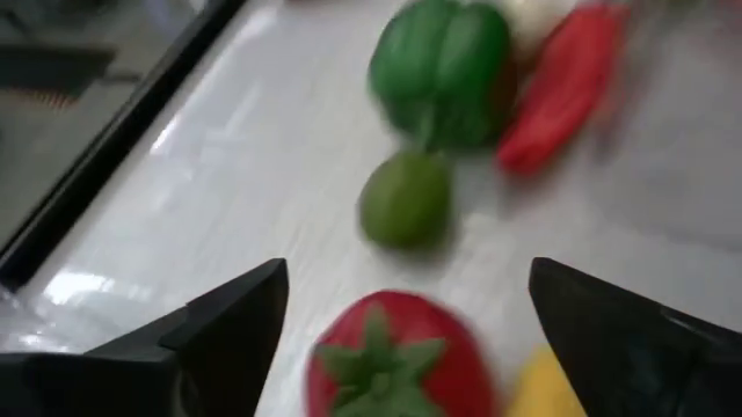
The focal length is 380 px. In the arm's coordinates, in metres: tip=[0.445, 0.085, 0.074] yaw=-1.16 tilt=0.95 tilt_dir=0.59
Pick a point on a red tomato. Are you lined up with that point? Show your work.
Red tomato: at (388, 361)
Where the gripper would land, going straight down: (422, 306)
Gap right in the image ≈ -0.011 m
Gap up in the image ≈ -0.019 m
Image right, in the arm's axes = (cos(yaw), sin(yaw)) = (cos(-1.16), sin(-1.16)) = (0.399, -0.917)
Image up, in the arm's axes = (-sin(yaw), cos(yaw)) = (0.917, 0.399)
Move = gap right × image right + gap up × image up = -0.011 × (0.399, -0.917) + (-0.019) × (0.917, 0.399) = (-0.022, 0.003) m
Target = tip + move = (0.445, 0.085) + (-0.022, 0.003) = (0.423, 0.088) m
Length of the move = √((-0.022)² + 0.003²) = 0.022 m
Lined up (within 0.02 m)? 0.022 ≥ 0.02, so no
